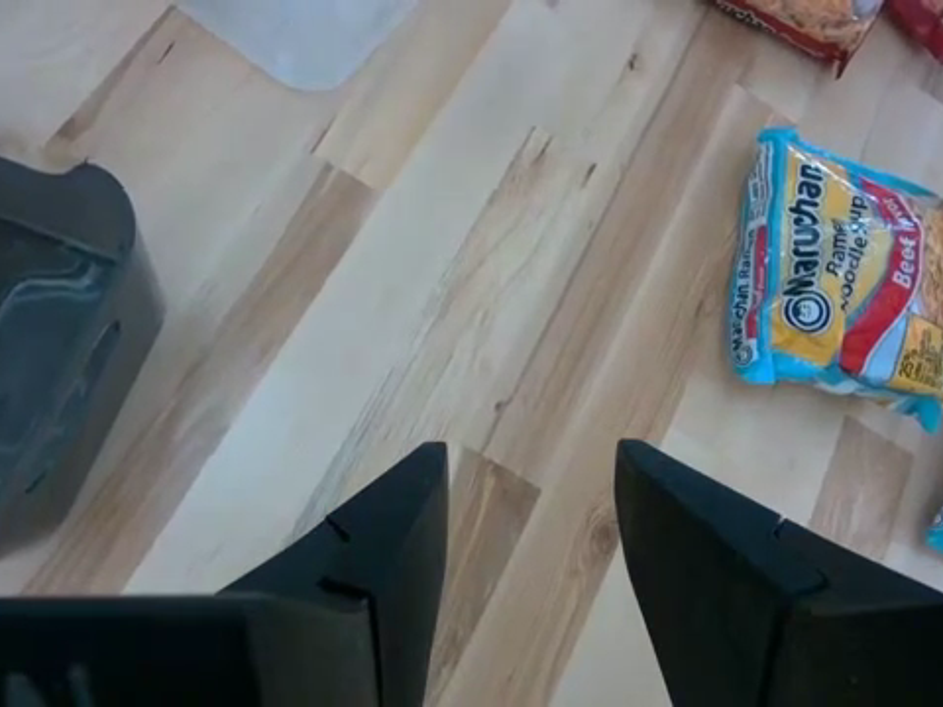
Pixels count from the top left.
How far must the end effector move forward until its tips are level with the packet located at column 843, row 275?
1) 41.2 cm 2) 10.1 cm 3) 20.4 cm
3
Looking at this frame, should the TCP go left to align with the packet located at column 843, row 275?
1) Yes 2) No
2
